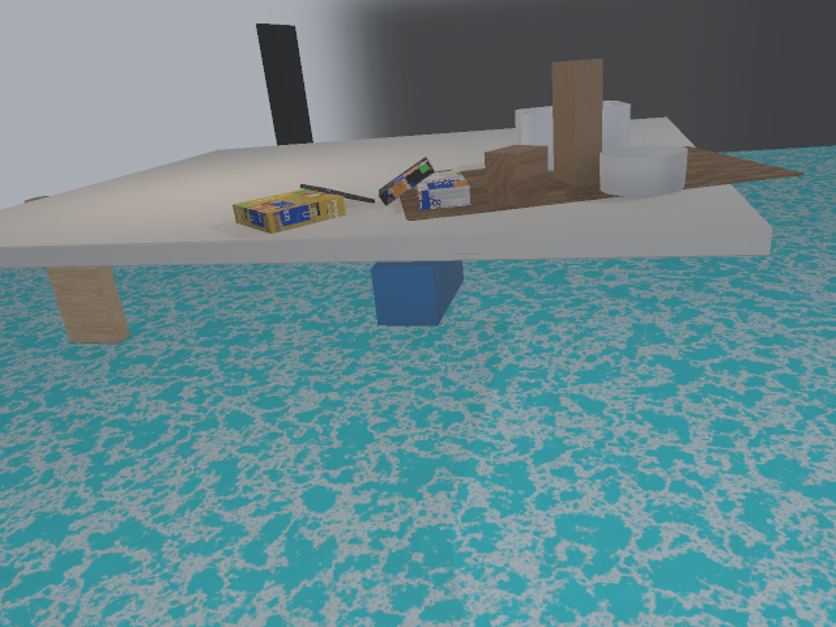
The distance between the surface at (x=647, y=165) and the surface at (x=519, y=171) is 14.5 centimetres.
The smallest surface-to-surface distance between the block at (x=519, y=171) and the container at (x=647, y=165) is 6.5 centimetres.
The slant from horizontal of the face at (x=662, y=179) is 88 degrees.
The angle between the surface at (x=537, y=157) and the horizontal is 89 degrees.
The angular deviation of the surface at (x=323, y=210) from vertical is 0 degrees.
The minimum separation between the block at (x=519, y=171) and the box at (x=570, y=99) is 5.7 centimetres.
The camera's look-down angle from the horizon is 22 degrees.
